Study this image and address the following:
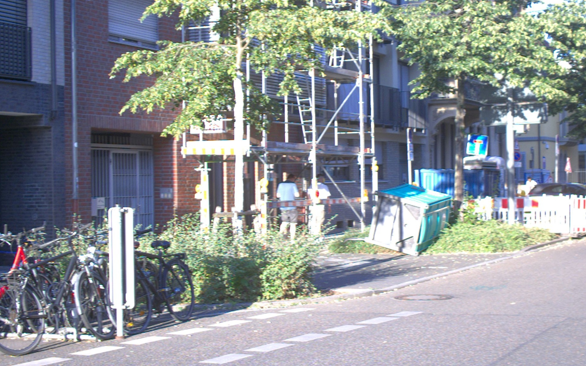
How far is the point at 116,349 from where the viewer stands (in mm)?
10093

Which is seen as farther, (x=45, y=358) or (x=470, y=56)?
(x=470, y=56)

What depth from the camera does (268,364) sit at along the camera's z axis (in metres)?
8.92

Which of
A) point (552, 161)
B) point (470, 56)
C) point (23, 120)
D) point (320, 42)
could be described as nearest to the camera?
point (320, 42)

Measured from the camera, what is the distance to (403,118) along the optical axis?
34.1 m

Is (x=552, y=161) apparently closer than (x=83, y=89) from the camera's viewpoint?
No

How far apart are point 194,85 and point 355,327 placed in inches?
186

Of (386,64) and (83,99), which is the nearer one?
(83,99)

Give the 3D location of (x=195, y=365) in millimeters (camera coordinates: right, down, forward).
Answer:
(-844, 1561, 9098)

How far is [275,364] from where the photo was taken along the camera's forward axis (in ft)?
29.1

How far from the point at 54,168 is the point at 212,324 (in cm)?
896

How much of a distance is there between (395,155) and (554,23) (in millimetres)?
13517

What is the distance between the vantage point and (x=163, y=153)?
23.8 meters

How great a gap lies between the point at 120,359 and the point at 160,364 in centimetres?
49

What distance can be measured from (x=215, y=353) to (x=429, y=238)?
12798mm

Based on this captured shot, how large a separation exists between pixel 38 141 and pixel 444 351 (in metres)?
12.5

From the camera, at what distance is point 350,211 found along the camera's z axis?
3197 cm

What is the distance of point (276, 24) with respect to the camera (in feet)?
45.9

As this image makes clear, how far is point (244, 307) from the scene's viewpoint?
13.0m

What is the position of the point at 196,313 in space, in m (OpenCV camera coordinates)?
(-1.08, 1.46, 11.85)

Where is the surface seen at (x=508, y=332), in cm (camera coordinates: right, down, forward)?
(212, 147, 1040)

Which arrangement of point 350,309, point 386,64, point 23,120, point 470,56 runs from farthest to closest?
point 386,64
point 470,56
point 23,120
point 350,309

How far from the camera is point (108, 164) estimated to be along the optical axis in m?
24.6
